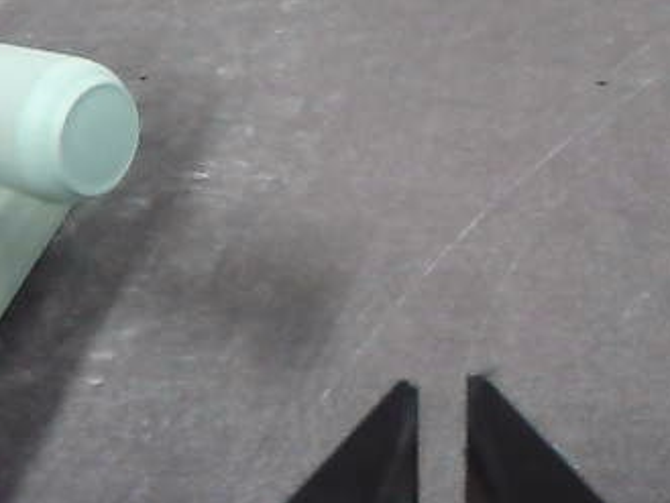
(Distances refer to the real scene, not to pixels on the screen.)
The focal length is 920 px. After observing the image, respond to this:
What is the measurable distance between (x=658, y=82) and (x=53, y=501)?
0.318m

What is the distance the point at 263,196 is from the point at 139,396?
0.107 metres

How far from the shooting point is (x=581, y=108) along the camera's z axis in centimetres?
40.9

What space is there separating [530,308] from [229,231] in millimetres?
118

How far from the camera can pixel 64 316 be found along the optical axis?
1.050 ft

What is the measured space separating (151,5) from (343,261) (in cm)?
26.6

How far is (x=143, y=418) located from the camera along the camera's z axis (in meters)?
0.282

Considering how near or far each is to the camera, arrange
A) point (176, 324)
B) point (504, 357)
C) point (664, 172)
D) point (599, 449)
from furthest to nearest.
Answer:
point (664, 172)
point (176, 324)
point (504, 357)
point (599, 449)

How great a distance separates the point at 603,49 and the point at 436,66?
0.088m

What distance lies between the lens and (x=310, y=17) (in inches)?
19.90

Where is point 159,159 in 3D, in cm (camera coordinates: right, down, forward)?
(-7.3, -3.9, 39.4)

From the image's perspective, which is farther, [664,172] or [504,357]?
[664,172]

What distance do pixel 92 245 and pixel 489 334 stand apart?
15.1 cm

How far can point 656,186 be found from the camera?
356 millimetres

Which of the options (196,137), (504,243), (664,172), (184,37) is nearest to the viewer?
(504,243)

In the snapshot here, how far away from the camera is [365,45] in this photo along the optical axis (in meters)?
0.474

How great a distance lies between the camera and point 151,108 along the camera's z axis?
43.1 centimetres

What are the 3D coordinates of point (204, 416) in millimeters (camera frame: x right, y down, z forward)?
(-38, 48, 281)

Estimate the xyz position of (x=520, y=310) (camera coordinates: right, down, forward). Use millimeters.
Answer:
(62, 20, 306)

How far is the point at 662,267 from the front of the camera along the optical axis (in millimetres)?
317

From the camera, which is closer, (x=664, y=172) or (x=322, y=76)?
(x=664, y=172)

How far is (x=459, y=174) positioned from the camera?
372 mm
